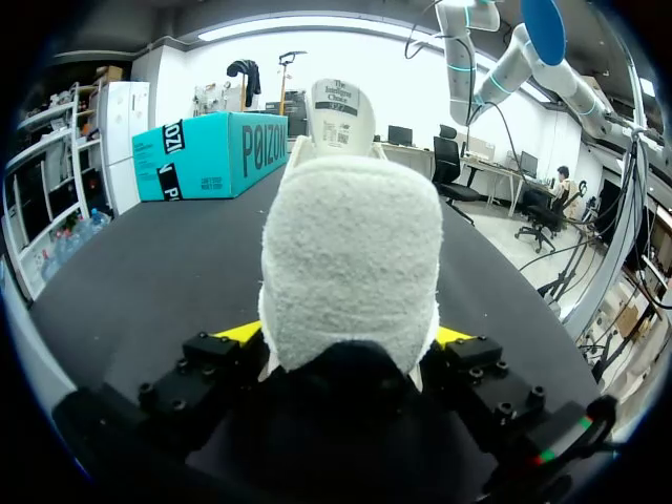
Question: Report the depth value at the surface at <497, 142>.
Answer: Approximately 112.0in

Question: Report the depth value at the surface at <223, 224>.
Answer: Approximately 10.7in

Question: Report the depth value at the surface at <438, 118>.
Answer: Approximately 104.8in

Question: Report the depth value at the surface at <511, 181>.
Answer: Approximately 108.1in

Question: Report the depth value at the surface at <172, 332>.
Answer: Approximately 4.7in

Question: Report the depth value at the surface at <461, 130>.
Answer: Approximately 107.3in

